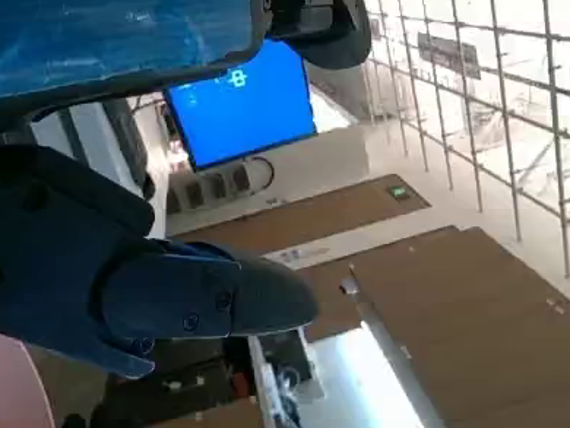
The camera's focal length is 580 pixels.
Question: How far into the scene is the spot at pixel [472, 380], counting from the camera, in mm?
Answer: 2611 mm

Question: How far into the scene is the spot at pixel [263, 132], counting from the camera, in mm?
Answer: 1475 mm

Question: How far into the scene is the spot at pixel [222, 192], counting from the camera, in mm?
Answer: 5223 mm

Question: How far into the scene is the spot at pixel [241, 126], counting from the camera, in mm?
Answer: 1457 mm

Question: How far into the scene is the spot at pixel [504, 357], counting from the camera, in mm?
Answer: 2689 mm

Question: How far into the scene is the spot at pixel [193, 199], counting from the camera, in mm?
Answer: 5224 mm

